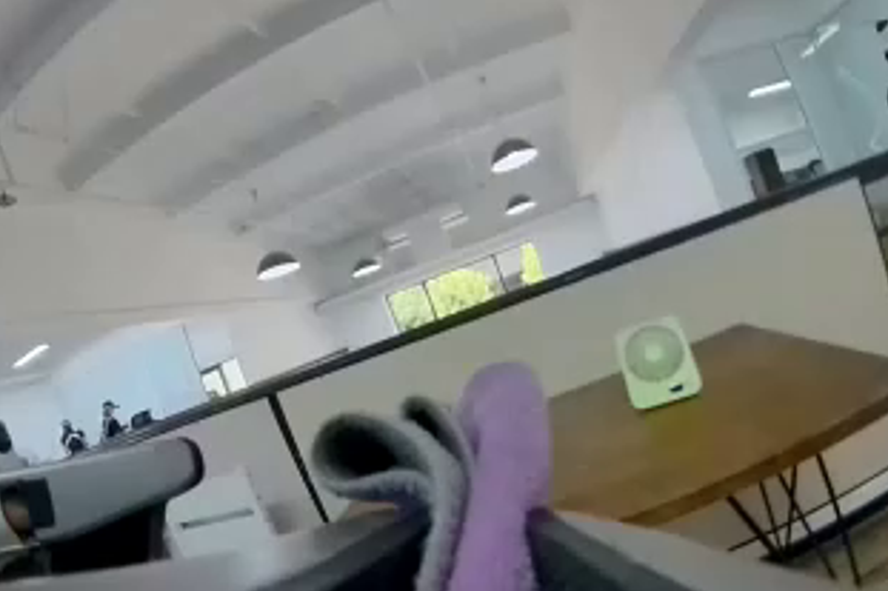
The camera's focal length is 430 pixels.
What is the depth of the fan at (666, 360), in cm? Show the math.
True size ~ 14.1 cm
Edge pixels: (623, 375), (693, 351)
Size in the image = sqrt((693 - 623)**2 + (375 - 351)**2) = 74 px
Depth = focal length * true size / size in the image = 430 * 14.1 / 74 = 81.9 cm
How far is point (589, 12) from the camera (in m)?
3.837
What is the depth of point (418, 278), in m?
6.147
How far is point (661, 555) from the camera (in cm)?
7.4
